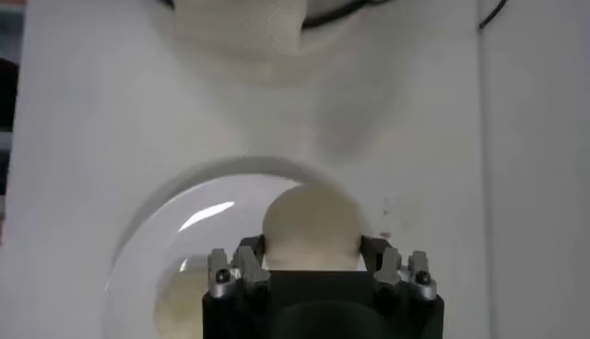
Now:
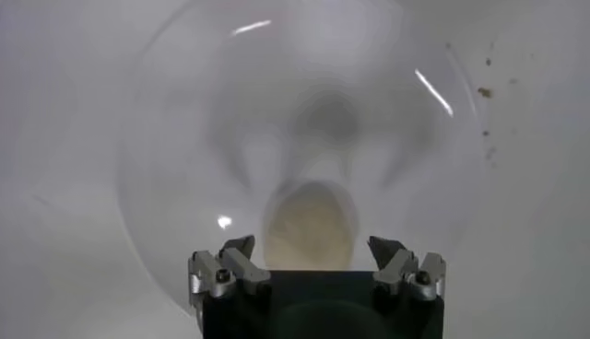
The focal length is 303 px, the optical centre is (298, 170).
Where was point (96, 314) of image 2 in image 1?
out of view
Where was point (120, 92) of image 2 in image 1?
[105, 275]
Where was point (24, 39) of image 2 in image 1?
[33, 244]
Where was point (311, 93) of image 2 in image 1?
hidden
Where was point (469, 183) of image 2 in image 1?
hidden
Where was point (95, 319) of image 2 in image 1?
out of view
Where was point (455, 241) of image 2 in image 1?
out of view
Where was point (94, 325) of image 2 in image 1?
out of view
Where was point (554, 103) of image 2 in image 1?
[413, 250]
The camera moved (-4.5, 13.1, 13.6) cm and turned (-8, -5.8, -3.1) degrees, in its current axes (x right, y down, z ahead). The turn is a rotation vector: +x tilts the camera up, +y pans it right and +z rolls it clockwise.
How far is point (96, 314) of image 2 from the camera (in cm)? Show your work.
Same point in image 1: out of view, so can't triangulate
Estimated depth ≈ 26.9 cm
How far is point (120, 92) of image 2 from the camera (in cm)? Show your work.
Same point in image 1: (105, 275)
Lens distortion: small
Without the rotation = (105, 275) rotated by (8, 5.8, 3.1) degrees = (147, 216)
Disparity in y = 216 - 92 = 124 px
Pixels from centre = 216 - 170 = 46 px
Depth = (focal length × move down - pixels from centre × move ahead) / disparity = (303 × 13.1 - 46 × 13.6) / 124 = (3969.3 - 625.6) / 124 = 3343.7 / 124 = 27.0 cm
